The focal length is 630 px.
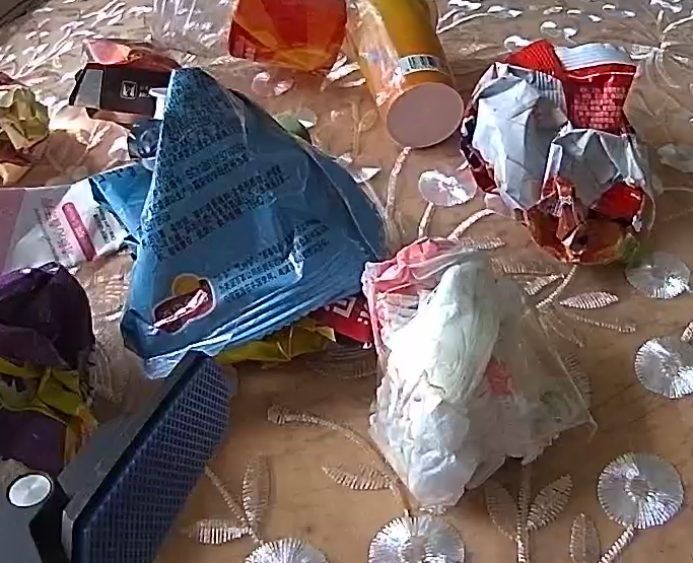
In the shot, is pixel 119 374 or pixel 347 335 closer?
pixel 347 335

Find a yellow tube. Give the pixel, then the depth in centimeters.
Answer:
[406,58], 26.3 centimeters

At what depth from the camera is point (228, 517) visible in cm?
16.9

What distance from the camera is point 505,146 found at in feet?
0.691

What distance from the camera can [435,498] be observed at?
14.7 cm

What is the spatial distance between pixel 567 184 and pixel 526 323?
0.218ft

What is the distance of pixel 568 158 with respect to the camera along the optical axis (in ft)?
0.672

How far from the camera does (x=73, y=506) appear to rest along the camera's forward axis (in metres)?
0.076

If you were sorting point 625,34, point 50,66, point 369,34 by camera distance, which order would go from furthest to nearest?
1. point 50,66
2. point 625,34
3. point 369,34

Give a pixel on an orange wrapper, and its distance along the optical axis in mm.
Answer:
(284,27), 289 mm

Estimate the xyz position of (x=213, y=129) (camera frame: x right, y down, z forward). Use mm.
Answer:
(-38, -41, 168)

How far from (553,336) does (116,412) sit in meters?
0.148

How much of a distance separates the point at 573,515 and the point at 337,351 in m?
0.091

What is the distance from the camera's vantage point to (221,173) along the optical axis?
0.170 metres

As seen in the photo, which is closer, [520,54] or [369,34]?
[520,54]

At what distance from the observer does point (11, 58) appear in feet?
1.436

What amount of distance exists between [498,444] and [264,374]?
0.283 ft

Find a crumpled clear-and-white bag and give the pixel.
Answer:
(472, 382)

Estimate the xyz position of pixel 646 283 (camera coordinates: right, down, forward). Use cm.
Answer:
(10.6, 0.3, 20.5)

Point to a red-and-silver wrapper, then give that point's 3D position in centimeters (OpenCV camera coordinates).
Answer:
[563, 149], at (7.5, -4.6, 20.5)

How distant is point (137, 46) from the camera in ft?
1.002
